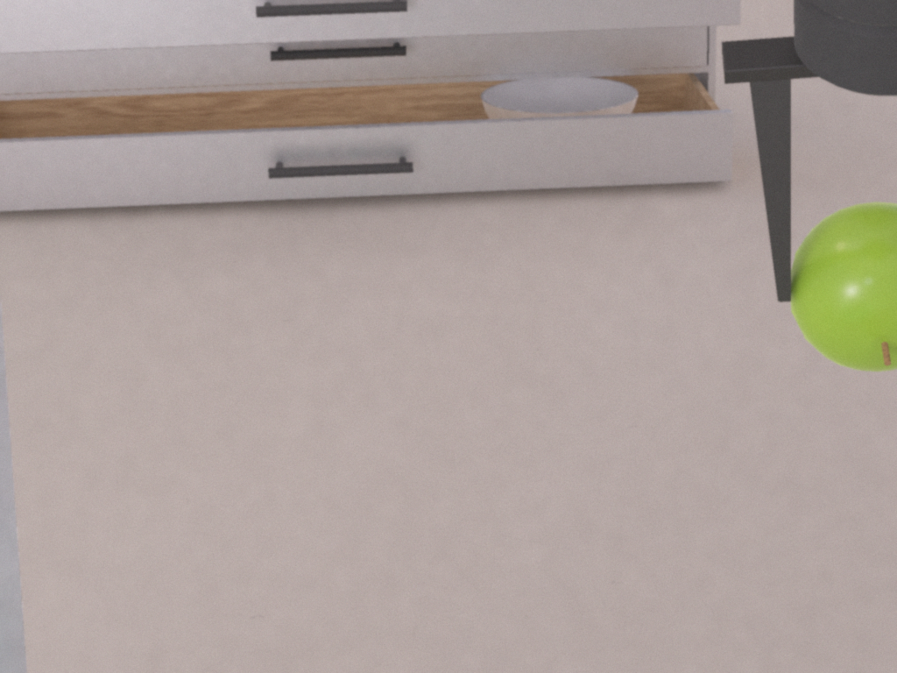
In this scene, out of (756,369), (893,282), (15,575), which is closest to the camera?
(15,575)

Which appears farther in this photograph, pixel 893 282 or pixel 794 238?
pixel 794 238

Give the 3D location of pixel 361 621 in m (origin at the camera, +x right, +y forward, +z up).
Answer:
(-0.054, 1.193, -0.176)

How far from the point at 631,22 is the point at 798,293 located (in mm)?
1241

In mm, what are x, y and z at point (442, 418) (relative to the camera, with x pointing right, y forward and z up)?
(-4, 1490, -63)

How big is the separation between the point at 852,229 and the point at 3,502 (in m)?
0.345

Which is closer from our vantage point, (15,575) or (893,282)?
(15,575)

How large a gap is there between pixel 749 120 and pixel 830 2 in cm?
171.4

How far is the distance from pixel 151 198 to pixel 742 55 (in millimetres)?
1414

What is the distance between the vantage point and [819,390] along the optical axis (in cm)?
151.9

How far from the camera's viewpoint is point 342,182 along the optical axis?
202.6 centimetres

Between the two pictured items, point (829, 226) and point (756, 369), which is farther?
point (756, 369)

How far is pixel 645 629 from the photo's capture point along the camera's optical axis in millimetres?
1173

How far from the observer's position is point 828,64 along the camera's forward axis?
0.646m

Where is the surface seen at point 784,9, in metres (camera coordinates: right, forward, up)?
(0.510, 2.942, 0.497)

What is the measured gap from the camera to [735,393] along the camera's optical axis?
1518 mm

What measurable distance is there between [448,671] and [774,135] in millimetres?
532

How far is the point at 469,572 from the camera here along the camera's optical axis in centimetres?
125.0

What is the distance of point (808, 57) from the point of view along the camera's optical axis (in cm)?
65.3

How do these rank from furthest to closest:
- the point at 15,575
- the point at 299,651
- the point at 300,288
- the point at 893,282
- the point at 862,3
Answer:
the point at 300,288 → the point at 299,651 → the point at 893,282 → the point at 862,3 → the point at 15,575

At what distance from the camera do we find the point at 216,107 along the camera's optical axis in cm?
225.4

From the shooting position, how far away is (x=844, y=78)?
2.115 ft

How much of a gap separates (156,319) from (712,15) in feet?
2.136
